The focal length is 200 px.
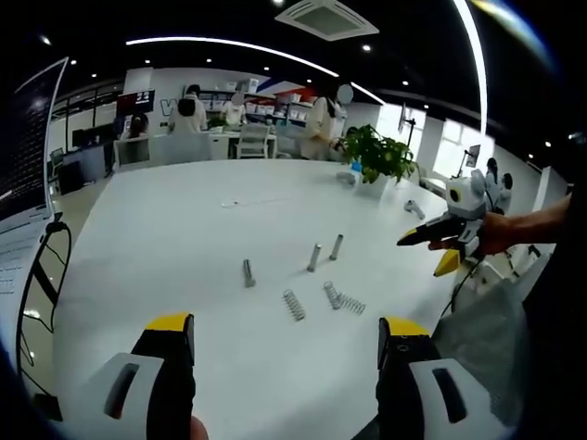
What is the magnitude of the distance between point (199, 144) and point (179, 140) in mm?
151

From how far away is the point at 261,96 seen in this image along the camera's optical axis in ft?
16.359

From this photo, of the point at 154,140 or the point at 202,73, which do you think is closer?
the point at 154,140

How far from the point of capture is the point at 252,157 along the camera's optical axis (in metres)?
3.086

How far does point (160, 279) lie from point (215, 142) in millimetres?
2849

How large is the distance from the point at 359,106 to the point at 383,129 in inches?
50.20

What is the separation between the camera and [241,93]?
15.320 feet

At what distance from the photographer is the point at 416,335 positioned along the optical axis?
0.238 feet

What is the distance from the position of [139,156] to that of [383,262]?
2242 mm

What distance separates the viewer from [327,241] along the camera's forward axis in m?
0.473

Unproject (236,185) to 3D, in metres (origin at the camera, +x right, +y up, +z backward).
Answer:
(-0.216, 0.131, -0.711)

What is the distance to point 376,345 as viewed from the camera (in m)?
0.231

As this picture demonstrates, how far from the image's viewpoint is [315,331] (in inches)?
9.79

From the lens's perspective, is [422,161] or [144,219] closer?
[144,219]

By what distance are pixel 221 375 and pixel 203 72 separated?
20.163ft

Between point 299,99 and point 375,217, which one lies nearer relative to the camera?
point 375,217

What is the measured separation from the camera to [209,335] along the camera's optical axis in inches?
8.24

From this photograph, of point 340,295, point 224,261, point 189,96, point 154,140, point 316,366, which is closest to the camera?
point 316,366

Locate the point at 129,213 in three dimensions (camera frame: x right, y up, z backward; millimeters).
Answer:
(-471, 25, -419)

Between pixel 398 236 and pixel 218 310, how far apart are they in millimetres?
557

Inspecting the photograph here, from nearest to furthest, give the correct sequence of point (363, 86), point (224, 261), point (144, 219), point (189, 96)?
point (224, 261) < point (144, 219) < point (189, 96) < point (363, 86)

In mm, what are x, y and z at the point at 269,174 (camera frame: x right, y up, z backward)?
(-114, 217, -913)

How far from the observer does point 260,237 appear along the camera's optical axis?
439 mm
